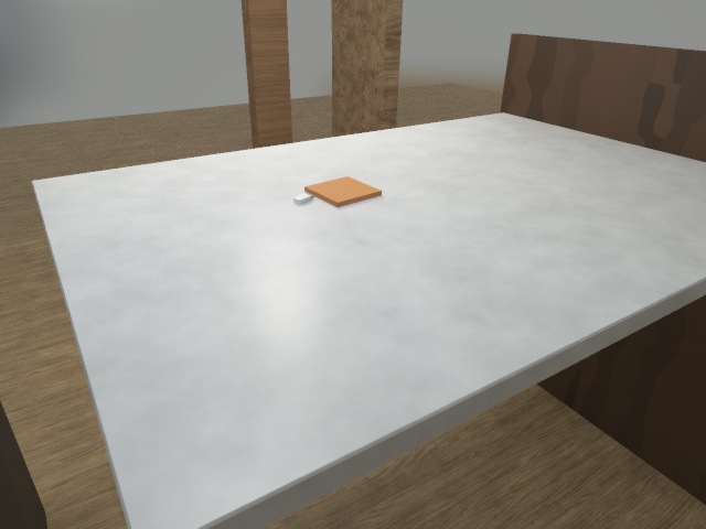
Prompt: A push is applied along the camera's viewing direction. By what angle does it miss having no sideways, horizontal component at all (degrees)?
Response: 62

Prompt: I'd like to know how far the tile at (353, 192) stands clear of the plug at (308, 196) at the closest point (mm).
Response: 7

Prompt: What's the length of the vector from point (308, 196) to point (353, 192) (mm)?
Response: 74

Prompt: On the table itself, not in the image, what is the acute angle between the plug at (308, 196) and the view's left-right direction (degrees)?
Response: 49

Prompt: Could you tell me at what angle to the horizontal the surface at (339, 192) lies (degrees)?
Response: 0

